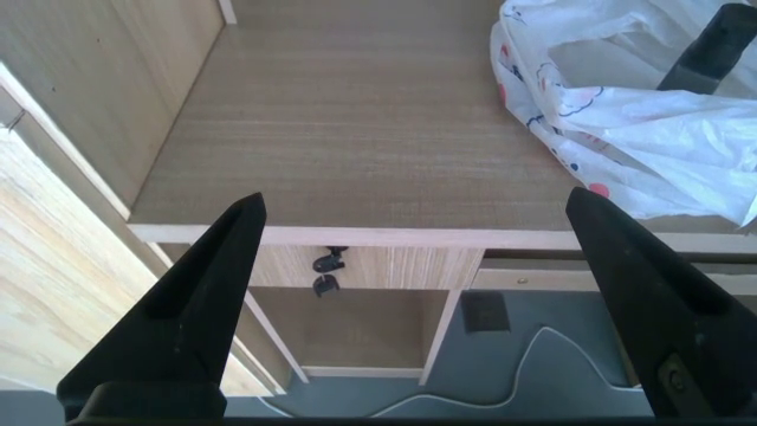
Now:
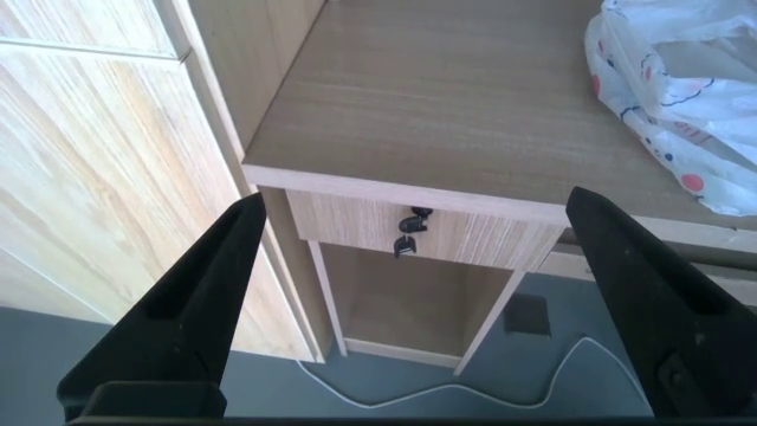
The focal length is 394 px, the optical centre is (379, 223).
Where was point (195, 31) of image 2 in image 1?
[23, 92]
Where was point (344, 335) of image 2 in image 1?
[301, 364]
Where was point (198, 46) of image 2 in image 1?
[31, 107]
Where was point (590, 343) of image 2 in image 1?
[550, 333]
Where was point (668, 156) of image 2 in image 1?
[574, 166]
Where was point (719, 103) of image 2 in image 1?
[611, 111]
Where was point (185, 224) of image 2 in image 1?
[84, 288]
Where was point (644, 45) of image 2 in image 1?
[539, 53]
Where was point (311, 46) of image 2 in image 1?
[207, 78]
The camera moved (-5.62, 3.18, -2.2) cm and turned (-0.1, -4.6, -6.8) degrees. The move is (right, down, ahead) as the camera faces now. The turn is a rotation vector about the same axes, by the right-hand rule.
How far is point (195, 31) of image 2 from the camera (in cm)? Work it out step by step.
Same point in image 1: (23, 92)
Lens distortion: small
Corrected for the turn = (23, 92) rotated by (0.1, 4.6, 6.8) degrees = (93, 63)
Disparity in x = 93 - 195 = -102 px
Pixels from centre = 93 - 379 = -286 px
Depth = (focal length * move right - pixels from centre * move ahead) / disparity = (394 * (-5.62) - (-286) * (-2.2)) / (-102) = (-2214.28 - 629.2) / (-102) = -2843.48 / (-102) = 27.9 cm
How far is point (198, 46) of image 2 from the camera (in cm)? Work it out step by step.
Same point in image 1: (31, 107)
Lens distortion: small
Corrected for the turn = (31, 107) rotated by (0.1, 4.6, 6.8) degrees = (98, 77)
Disparity in x = 98 - 198 = -100 px
Pixels from centre = 98 - 379 = -281 px
Depth = (focal length * move right - pixels from centre * move ahead) / disparity = (394 * (-5.62) - (-281) * (-2.2)) / (-100) = (-2214.28 - 618.2) / (-100) = -2832.48 / (-100) = 28.3 cm
